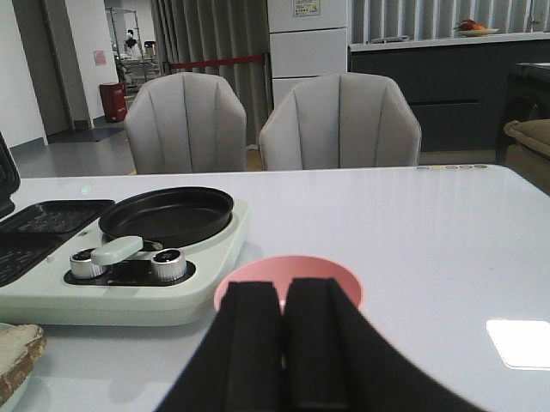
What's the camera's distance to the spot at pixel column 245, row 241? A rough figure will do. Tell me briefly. Looking through the camera, the spot at pixel column 245, row 241 is about 0.61 metres away.
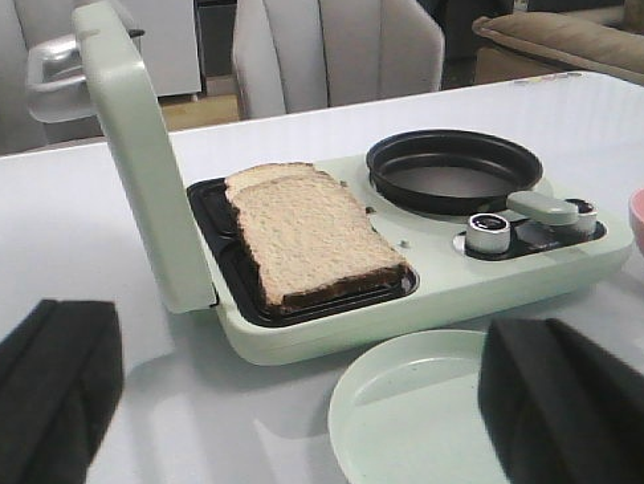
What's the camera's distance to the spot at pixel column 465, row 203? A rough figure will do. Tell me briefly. Looking through the camera, the spot at pixel column 465, row 203 is about 0.56 metres away.
